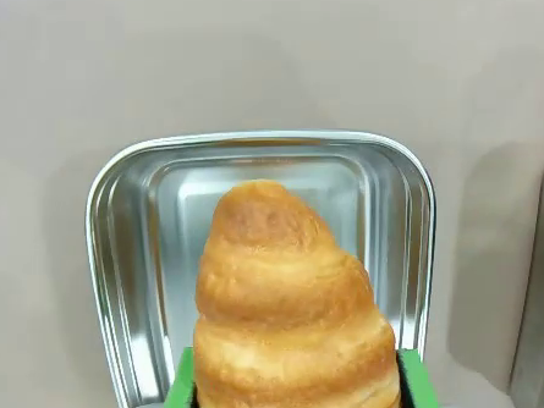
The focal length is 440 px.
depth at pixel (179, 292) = 0.21 m.
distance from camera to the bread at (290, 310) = 0.10 m.
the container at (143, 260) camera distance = 0.20 m.
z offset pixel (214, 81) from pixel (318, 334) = 0.10 m.
